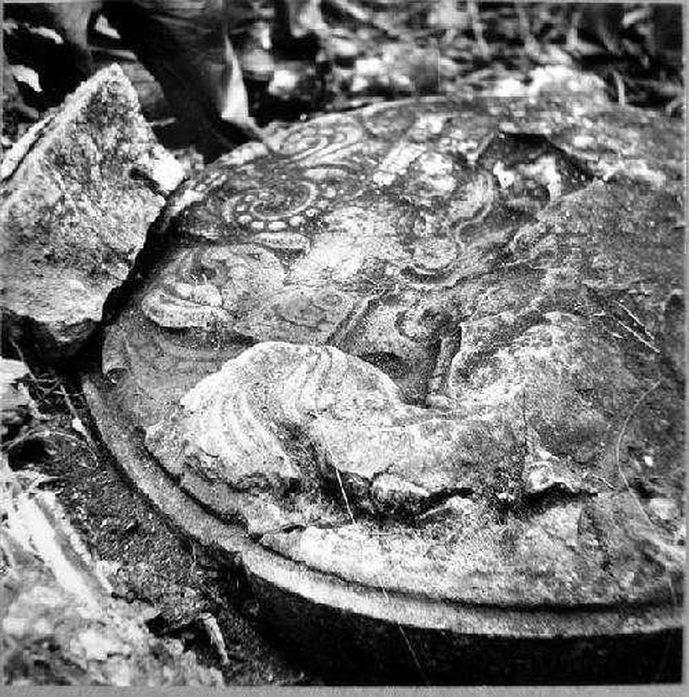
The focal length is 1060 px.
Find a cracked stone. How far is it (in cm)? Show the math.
Location: (419, 372)
Edge pixels: (93, 376), (680, 380)
Size in the image = sqrt((680 - 93)^2 + (380 - 376)^2) = 587 px
Real size ≈ 95.0 cm
Distance from the camera = focal length * real size / size in the image = 1060 * 95.0 / 587 = 171.6 cm
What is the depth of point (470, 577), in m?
1.473
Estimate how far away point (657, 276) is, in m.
1.853
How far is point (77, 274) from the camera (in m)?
1.795
